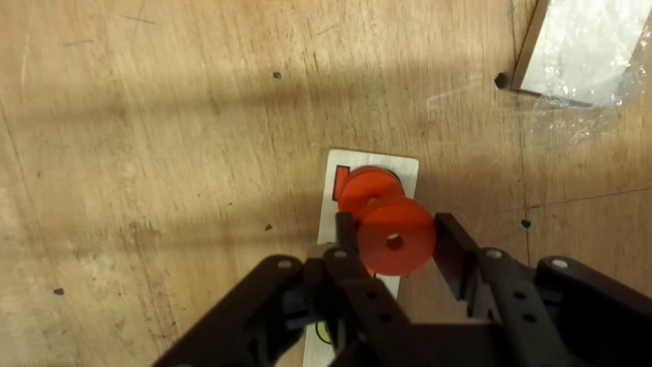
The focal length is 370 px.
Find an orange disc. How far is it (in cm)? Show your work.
Location: (395, 223)
Opposite edges: (391, 197), (401, 275)
Span in pixels = √((401 - 391)² + (275 - 197)²) = 79 px
Actual span ≈ 3.5 cm
Depth = focal length · actual span / span in pixels = 370 · 3.5 / 79 = 16.4 cm
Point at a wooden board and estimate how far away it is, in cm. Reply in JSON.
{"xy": [345, 159], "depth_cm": 22.8}
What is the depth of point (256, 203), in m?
0.233
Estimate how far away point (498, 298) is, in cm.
9.6
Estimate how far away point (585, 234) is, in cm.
23.9
